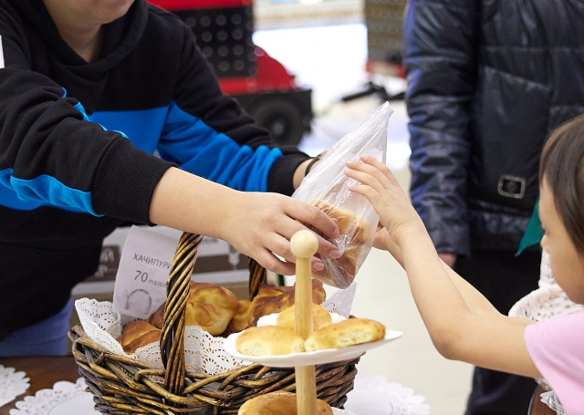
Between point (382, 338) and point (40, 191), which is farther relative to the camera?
point (40, 191)

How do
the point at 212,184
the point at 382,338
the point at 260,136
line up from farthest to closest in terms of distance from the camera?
the point at 260,136
the point at 212,184
the point at 382,338

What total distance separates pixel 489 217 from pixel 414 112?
29cm

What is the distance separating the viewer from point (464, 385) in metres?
3.87

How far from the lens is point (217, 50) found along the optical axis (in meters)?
6.47

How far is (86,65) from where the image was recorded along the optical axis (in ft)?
6.02

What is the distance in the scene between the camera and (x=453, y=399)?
12.2 feet

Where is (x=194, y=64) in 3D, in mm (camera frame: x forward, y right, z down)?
(2034, -182, -268)

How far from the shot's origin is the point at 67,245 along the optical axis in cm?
191

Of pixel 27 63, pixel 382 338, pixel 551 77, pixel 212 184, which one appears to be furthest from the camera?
pixel 551 77

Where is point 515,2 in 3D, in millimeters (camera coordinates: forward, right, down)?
(2356, 476, -439)

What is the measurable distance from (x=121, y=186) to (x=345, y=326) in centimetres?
44

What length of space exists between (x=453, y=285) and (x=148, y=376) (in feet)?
1.48

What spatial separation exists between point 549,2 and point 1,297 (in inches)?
50.8

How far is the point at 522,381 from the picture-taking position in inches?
95.3

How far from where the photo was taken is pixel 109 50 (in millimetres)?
1887

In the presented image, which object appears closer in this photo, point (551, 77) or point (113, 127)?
point (113, 127)

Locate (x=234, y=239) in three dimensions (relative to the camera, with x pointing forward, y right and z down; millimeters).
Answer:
(1334, -71, 39)

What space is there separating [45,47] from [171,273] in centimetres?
60

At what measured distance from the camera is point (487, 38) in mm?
2397

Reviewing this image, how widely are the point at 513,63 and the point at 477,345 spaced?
1.32 metres

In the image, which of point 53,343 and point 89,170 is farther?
point 53,343

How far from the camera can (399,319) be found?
4450mm
